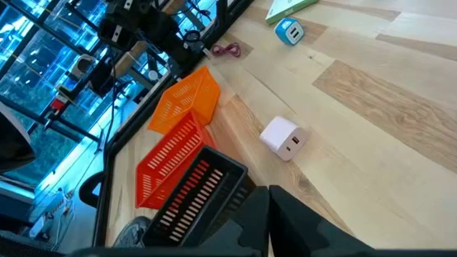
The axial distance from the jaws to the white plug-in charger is 205 mm.
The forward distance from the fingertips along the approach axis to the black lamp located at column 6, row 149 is 200 mm.
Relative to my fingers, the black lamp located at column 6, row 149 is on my left.
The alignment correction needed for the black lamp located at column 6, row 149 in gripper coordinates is 297 mm left and 51 mm down.
